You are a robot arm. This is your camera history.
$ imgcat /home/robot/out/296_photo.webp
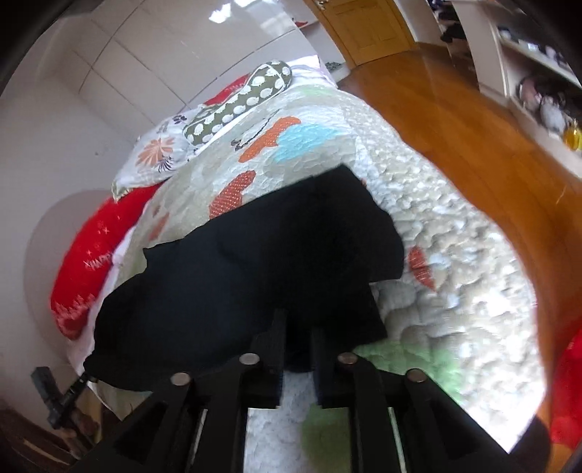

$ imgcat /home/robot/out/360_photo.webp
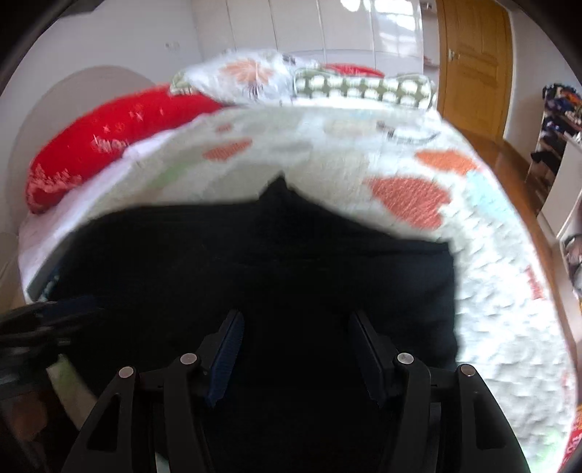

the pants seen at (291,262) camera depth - 149 millimetres
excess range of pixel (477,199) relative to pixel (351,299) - 61 millimetres
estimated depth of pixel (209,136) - 417 millimetres
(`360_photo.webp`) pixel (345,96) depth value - 498 millimetres
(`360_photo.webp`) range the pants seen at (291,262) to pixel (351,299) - 47 millimetres
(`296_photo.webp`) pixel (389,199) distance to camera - 175 millimetres
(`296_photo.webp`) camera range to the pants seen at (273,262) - 160 millimetres
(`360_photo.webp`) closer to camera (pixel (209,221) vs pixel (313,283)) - Pixel (313,283)
